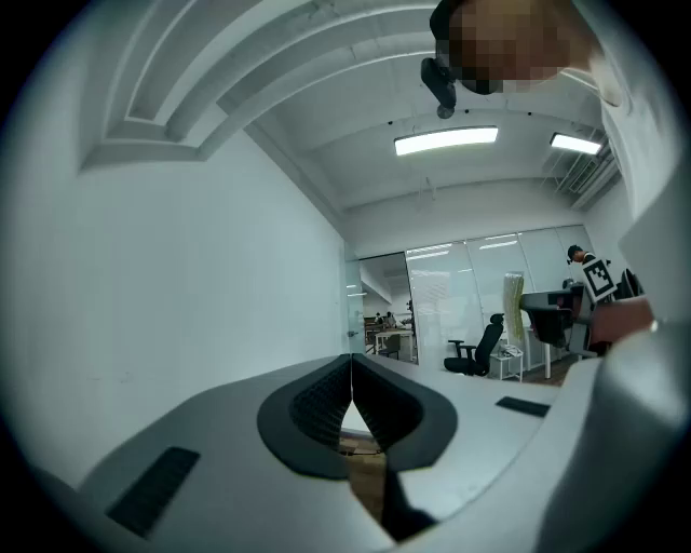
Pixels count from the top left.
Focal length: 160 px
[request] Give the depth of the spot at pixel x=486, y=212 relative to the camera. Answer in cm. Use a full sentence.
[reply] The estimated depth of the spot at pixel x=486, y=212 from the camera is 243.4 centimetres.
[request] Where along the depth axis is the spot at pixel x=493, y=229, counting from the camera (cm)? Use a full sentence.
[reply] Relative to the camera, the spot at pixel x=493, y=229 sits at a depth of 233.1 centimetres.
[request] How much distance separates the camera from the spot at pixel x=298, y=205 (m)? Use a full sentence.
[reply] From the lens, the spot at pixel x=298, y=205 is about 1.558 metres away.
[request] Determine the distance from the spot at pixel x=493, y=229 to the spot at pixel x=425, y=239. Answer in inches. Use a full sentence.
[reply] Measured point to point, the spot at pixel x=493, y=229 and the spot at pixel x=425, y=239 are 52.5 inches apart.
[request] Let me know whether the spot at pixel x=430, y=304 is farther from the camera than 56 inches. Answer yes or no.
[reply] yes
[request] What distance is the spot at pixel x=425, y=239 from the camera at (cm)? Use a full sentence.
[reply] The camera is separated from the spot at pixel x=425, y=239 by 276.3 centimetres.
